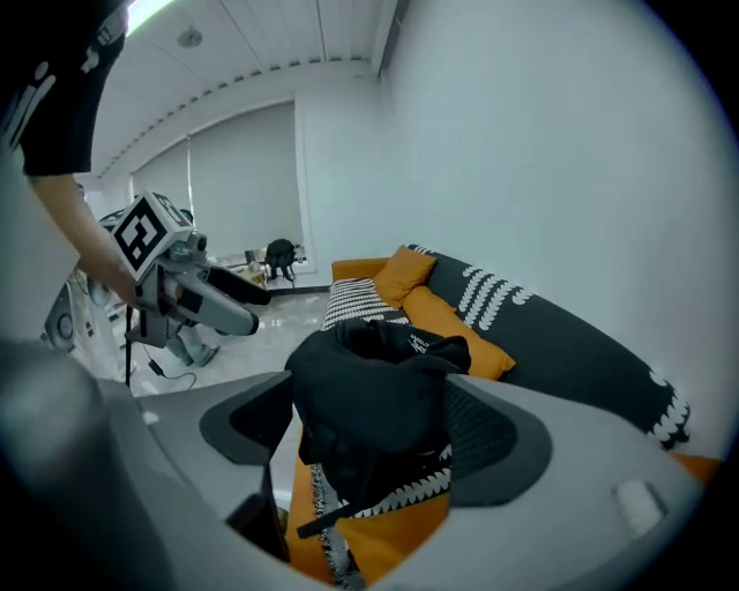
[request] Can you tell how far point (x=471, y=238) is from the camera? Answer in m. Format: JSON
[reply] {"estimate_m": 0.66}
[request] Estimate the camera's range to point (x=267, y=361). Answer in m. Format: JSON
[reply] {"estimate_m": 1.11}
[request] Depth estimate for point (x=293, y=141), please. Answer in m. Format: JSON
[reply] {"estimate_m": 1.60}
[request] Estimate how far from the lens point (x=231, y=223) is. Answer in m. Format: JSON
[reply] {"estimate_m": 1.94}
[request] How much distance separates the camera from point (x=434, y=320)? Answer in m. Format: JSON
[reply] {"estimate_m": 0.64}
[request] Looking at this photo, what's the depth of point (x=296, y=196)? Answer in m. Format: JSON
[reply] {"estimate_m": 1.87}
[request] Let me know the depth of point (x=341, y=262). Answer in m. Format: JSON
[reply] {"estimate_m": 1.40}
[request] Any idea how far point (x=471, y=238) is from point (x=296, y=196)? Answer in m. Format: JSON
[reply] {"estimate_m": 2.01}
